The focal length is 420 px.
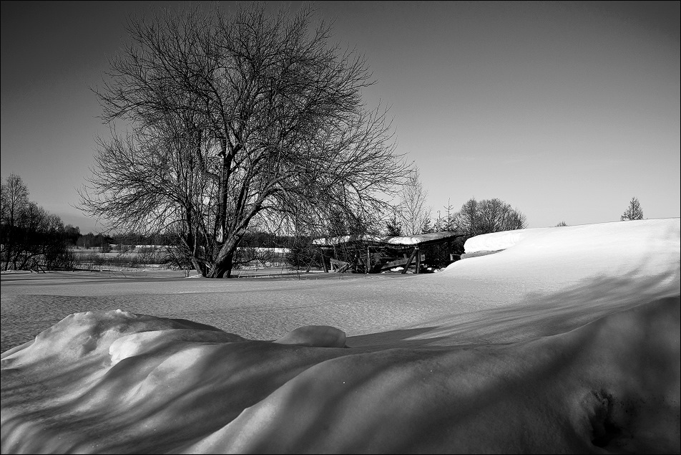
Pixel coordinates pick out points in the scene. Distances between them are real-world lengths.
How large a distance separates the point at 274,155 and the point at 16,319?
227 inches

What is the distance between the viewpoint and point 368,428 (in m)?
0.81

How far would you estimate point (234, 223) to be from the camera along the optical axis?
8.14 m

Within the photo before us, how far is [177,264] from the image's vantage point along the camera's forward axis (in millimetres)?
10945

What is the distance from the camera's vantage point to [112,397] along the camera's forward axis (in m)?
1.26

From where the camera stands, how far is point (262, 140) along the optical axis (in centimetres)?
778

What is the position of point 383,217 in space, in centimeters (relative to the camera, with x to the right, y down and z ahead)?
(83, -19, 811)

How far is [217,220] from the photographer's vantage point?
27.1 ft

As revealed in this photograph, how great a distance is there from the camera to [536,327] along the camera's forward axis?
77.9 inches

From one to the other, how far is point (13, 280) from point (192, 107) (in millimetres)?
5285

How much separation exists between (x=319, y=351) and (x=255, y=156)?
23.0ft

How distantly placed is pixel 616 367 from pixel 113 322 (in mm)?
1904

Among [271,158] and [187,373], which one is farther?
[271,158]

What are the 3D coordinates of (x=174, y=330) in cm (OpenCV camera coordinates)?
(-68, 42, 171)

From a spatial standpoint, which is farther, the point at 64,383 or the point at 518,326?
the point at 518,326

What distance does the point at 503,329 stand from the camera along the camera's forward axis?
6.66ft

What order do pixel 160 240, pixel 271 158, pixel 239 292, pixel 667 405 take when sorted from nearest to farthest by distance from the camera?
pixel 667 405 < pixel 239 292 < pixel 271 158 < pixel 160 240

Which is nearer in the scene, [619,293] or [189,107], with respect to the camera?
[619,293]

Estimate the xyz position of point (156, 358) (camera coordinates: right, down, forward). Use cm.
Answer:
(-63, 44, 142)

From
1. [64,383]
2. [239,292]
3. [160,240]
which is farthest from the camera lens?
[160,240]

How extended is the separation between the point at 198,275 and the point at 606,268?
28.8 ft

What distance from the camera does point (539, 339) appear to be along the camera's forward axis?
1101mm

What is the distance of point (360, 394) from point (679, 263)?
0.96 meters
